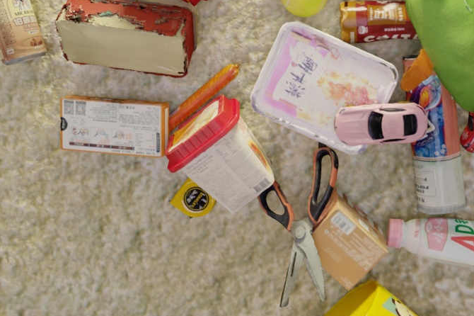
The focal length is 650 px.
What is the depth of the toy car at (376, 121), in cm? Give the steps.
Edges: (334, 126), (428, 121)
Physical size across the view ~ 12.4 cm
Size in pixels = sqrt((428 - 334)**2 + (126 - 121)**2) = 94 px
Distance = focal length * physical size / size in pixels = 650 * 12.4 / 94 = 85.7 cm
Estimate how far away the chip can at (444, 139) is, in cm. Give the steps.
Edges: (431, 75), (444, 214)
Physical size across the view ~ 19.3 cm
Size in pixels = sqrt((444 - 431)**2 + (214 - 75)**2) = 140 px
Distance = focal length * physical size / size in pixels = 650 * 19.3 / 140 = 89.6 cm
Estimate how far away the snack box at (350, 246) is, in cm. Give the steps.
Edges: (325, 207), (381, 259)
Physical size across the view ~ 10.7 cm
Size in pixels = sqrt((381 - 325)**2 + (259 - 207)**2) = 76 px
Distance = focal length * physical size / size in pixels = 650 * 10.7 / 76 = 91.5 cm
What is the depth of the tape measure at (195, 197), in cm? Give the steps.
Edges: (179, 187), (210, 211)
Physical size across the view ~ 5.5 cm
Size in pixels = sqrt((210 - 179)**2 + (211 - 187)**2) = 39 px
Distance = focal length * physical size / size in pixels = 650 * 5.5 / 39 = 91.7 cm
